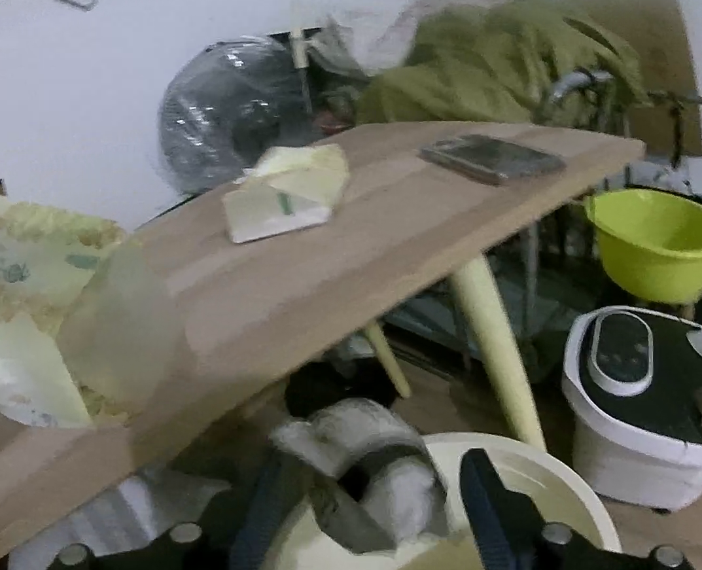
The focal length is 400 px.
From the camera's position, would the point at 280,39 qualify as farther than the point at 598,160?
Yes

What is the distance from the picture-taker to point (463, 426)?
946 mm

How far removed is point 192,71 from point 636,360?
3.561 feet

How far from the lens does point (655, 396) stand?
0.48 metres

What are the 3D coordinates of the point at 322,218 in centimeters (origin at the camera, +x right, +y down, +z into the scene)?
(-2.3, -5.5, 32.4)

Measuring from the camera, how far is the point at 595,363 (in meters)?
0.56

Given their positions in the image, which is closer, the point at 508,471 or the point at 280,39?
the point at 508,471

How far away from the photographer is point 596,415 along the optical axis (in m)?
0.50

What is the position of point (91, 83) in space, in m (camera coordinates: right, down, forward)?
(-0.599, -0.498, 0.705)

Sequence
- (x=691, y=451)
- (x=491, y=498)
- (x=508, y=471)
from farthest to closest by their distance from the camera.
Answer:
(x=691, y=451) → (x=508, y=471) → (x=491, y=498)

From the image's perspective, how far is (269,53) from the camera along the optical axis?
0.85m

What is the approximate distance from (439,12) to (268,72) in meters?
0.43

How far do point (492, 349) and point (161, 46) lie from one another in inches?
39.35

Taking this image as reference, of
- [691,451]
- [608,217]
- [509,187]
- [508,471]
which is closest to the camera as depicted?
[508,471]

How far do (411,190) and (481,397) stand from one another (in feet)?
2.69

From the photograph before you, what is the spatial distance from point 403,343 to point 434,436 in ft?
3.26

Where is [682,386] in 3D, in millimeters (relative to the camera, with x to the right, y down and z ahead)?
(543, 141, 475)

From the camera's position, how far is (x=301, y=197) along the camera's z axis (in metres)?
0.32

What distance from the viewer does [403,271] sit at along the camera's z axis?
0.738ft

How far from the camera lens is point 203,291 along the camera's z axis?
29.1cm

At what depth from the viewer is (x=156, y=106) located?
83.4 centimetres

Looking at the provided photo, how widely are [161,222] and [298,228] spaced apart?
1.312 ft

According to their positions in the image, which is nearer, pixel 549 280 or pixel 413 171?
pixel 413 171
